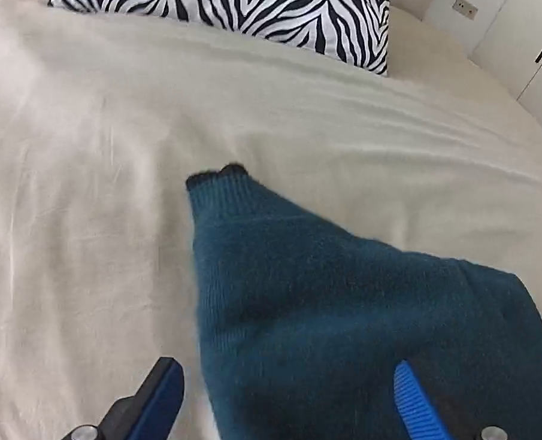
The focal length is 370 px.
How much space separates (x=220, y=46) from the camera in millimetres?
445

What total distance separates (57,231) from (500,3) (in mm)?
2350

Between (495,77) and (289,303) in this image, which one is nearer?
(289,303)

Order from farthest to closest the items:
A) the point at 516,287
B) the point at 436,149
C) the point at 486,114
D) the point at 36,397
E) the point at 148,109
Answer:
the point at 486,114 > the point at 436,149 > the point at 148,109 > the point at 516,287 > the point at 36,397

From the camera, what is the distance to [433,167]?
39.2 cm

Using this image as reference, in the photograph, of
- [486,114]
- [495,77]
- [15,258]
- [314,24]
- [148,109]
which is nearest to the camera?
[15,258]

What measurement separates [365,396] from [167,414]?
3.85 inches

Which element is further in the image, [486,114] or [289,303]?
[486,114]

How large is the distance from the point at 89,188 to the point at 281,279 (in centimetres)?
13.6

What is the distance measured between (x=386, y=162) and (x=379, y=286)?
20.1cm

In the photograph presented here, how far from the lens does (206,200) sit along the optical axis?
0.224 m

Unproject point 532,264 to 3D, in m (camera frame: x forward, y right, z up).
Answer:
(0.337, 0.294, -0.042)

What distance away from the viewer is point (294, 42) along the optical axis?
22.05 inches

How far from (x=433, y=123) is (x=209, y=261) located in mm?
437

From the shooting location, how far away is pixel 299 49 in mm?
512

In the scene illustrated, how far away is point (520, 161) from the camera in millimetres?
546

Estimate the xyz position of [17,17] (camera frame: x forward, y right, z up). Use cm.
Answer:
(37.4, -36.2, 30.3)

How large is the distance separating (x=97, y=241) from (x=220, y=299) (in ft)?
0.263

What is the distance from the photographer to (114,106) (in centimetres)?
28.5

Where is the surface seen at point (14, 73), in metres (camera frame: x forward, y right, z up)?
(0.283, -0.257, 0.155)

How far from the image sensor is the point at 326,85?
1.471 feet

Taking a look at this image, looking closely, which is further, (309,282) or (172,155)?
(172,155)

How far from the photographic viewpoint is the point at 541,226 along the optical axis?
41.1 cm
